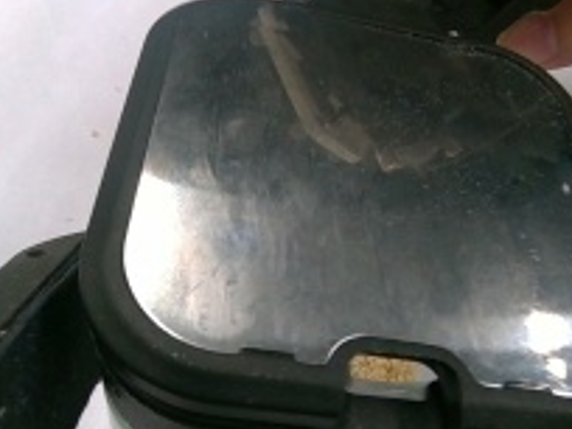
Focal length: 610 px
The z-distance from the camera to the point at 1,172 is 18 cm.
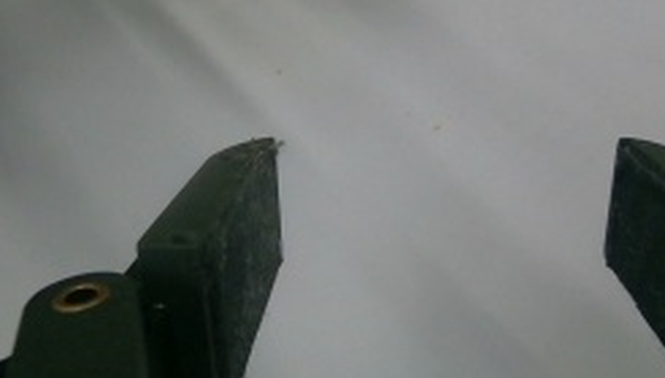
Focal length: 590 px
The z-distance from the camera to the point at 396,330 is 16 cm.
